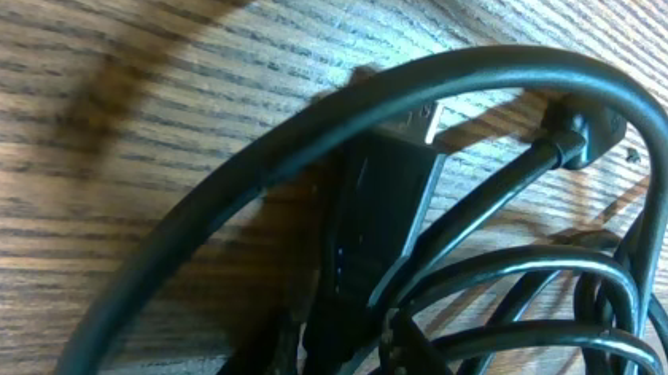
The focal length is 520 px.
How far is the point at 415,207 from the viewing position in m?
0.081

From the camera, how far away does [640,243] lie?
0.132 meters

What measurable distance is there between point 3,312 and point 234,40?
0.153 ft

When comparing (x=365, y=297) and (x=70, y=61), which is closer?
(x=70, y=61)

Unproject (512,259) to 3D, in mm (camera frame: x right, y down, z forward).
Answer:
(38, 15, 110)

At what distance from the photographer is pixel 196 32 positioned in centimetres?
6.4

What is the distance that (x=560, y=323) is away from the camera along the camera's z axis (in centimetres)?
12.2

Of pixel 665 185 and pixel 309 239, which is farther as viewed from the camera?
pixel 665 185

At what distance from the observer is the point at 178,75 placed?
6.5cm

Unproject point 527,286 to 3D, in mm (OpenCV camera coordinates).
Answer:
(49, 25, 133)

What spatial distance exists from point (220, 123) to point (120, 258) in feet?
0.078

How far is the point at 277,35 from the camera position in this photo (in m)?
0.069

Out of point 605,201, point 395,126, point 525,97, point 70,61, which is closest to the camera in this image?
point 70,61

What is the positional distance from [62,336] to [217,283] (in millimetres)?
23

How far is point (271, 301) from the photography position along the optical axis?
0.094 meters

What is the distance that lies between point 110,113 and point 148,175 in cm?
1.0

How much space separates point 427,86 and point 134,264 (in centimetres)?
4.5

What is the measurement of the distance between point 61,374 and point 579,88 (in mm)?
90

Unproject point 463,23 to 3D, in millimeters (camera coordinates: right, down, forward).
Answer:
(22, -28, 85)

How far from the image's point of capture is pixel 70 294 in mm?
73

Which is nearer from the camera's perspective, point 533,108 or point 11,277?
point 11,277

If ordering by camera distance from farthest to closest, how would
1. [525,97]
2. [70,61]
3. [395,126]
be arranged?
[525,97]
[395,126]
[70,61]

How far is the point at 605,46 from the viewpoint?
11.0 centimetres
